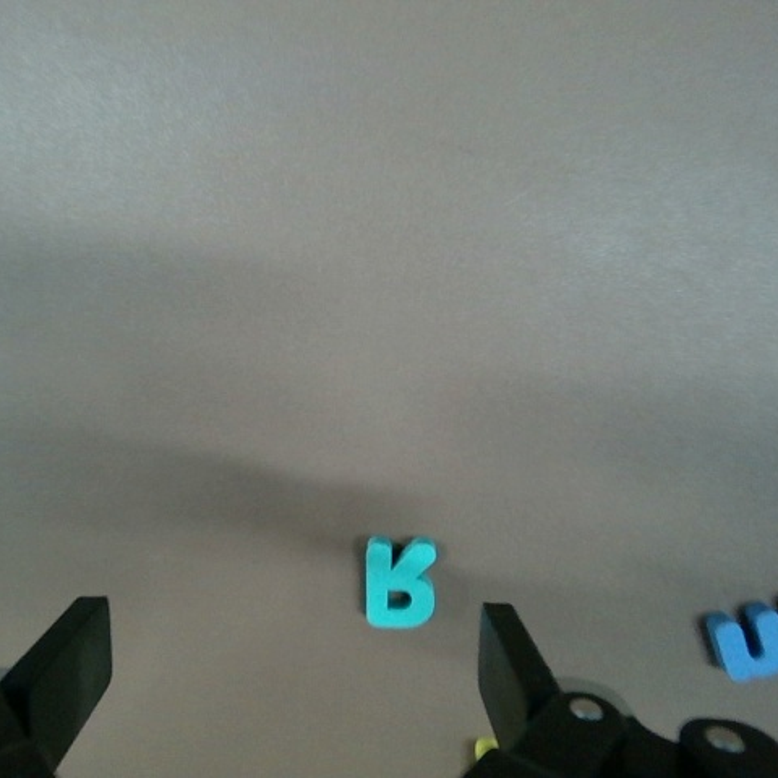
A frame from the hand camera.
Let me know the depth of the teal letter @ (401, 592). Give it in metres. 0.238 metres
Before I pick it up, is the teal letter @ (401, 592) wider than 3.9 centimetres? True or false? false
